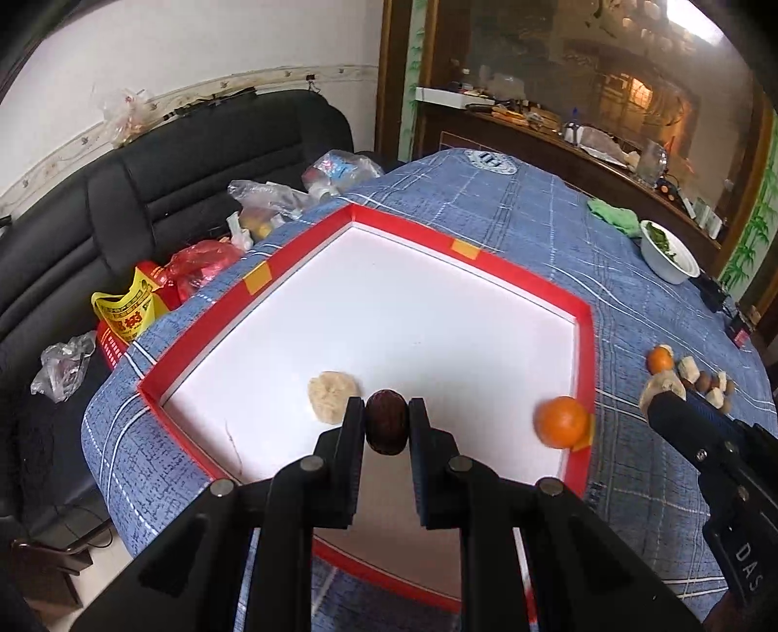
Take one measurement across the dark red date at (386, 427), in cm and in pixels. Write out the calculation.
Actual size ≈ 2.7 cm
Endpoints: (385, 389), (388, 455)
Size in pixels = √((388 - 385)² + (455 - 389)²) = 66 px
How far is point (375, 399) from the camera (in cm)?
11.8
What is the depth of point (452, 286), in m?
0.26
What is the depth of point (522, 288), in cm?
25.9
